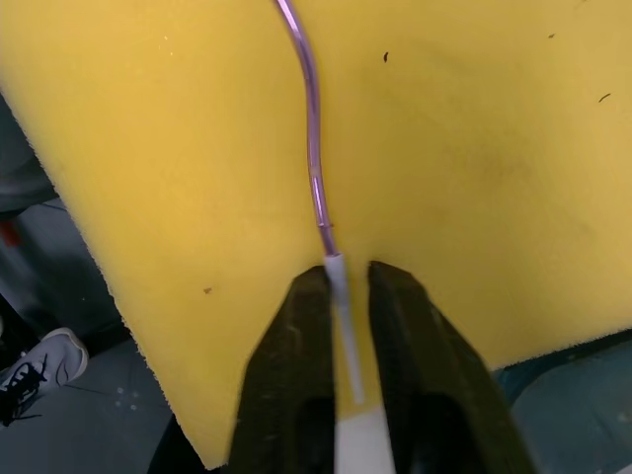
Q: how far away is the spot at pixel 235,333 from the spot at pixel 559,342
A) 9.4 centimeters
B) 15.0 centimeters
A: A) 9.4 centimeters
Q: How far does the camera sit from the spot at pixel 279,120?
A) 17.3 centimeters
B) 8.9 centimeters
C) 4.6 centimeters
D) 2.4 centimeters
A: B) 8.9 centimeters
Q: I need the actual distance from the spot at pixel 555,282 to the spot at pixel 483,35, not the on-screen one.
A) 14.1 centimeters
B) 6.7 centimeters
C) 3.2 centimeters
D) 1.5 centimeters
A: B) 6.7 centimeters
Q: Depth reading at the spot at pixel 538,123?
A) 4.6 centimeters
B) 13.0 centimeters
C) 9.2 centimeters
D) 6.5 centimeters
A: C) 9.2 centimeters
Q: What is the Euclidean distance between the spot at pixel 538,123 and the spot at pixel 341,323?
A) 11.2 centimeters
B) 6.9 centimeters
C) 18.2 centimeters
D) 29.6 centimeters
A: B) 6.9 centimeters
